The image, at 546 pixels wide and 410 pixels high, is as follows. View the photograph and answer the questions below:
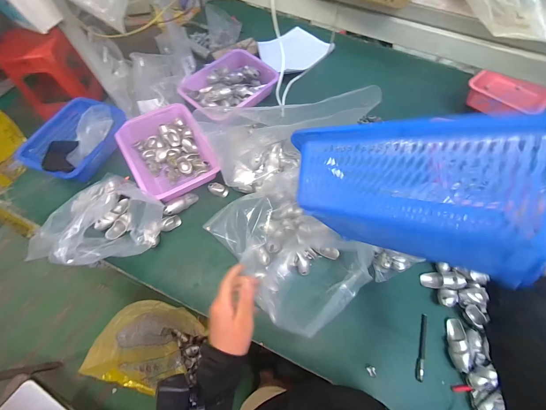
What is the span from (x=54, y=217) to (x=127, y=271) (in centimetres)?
21.0

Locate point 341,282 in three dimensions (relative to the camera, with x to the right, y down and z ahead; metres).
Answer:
(0.163, 0.187, 0.595)

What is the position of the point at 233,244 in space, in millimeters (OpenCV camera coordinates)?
(-96, 96, 613)

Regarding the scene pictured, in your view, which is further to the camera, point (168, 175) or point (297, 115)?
point (168, 175)

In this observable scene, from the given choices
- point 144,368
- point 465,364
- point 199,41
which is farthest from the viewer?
point 199,41

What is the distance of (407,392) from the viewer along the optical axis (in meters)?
0.530

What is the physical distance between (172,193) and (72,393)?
41.90 inches

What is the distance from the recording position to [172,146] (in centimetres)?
76.6

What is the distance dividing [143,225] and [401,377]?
71.0 cm

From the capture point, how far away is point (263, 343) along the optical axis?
0.565m

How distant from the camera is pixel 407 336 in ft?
1.935

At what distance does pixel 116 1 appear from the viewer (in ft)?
1.454

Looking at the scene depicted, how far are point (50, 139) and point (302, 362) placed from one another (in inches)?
35.58

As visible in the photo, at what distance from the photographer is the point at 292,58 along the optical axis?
1.097 m

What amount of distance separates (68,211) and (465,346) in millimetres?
982

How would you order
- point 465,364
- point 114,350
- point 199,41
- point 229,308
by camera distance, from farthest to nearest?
point 199,41 → point 114,350 → point 465,364 → point 229,308

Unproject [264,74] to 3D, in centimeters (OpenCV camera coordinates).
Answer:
(-3.0, -45.3, 86.0)

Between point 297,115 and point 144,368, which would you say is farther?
point 144,368

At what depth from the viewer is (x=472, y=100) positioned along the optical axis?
2.991ft

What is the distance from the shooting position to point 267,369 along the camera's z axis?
104.8cm

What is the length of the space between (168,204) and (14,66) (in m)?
1.515

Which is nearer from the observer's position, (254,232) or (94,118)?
(254,232)

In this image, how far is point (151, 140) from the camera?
0.786 metres
